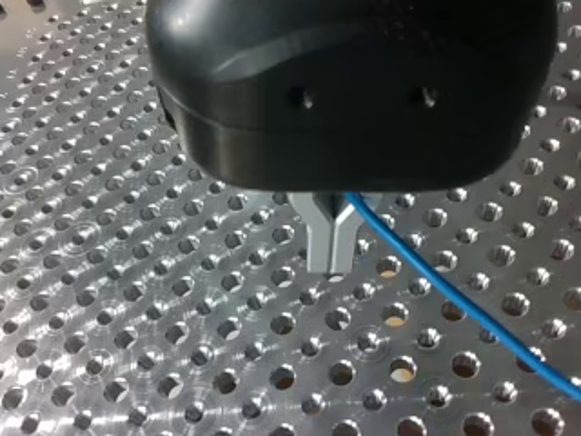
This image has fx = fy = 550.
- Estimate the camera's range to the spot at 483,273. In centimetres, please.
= 19.8
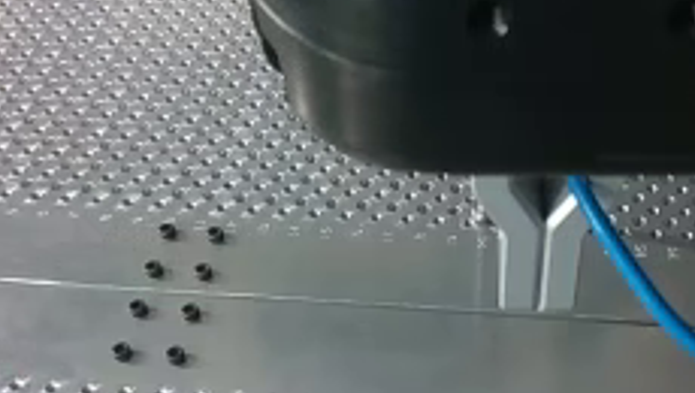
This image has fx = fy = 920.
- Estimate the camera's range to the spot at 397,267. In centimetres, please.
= 56.2
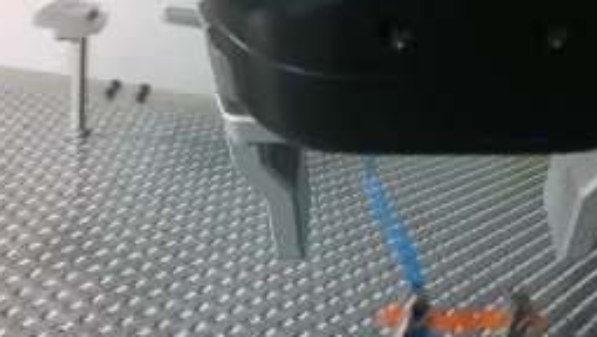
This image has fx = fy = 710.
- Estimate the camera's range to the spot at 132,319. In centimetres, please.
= 41.4
